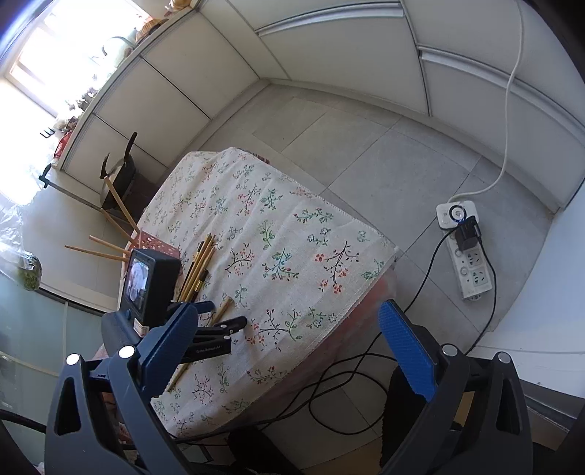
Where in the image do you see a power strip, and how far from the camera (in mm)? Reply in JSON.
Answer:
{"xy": [473, 274], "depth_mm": 333}

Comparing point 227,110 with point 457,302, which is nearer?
point 457,302

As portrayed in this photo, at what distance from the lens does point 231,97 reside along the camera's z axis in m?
1.140

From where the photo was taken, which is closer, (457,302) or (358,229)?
(358,229)

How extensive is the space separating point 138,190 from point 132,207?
10.0 cm

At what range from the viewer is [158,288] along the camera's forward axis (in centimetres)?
17.5

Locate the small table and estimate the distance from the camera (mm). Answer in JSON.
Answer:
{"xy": [347, 278], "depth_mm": 236}

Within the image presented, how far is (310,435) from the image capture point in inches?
14.98

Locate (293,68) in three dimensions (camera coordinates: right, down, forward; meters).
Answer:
(0.018, -0.761, 0.777)

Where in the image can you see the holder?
(157, 245)

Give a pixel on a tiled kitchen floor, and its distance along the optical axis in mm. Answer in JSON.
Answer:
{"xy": [366, 146], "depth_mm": 628}

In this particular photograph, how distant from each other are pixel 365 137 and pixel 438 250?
43.1cm

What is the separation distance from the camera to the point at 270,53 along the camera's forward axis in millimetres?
766

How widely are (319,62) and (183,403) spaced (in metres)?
1.019

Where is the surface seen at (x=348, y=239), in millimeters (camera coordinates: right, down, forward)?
(69, -2, 256)

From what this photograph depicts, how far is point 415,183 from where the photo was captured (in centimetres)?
50.3

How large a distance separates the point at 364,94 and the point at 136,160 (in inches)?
49.19

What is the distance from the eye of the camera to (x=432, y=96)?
37.5cm

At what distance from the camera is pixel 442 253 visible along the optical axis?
0.409 meters

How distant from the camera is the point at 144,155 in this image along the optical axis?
3.527ft

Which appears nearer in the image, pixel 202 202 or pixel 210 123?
pixel 202 202
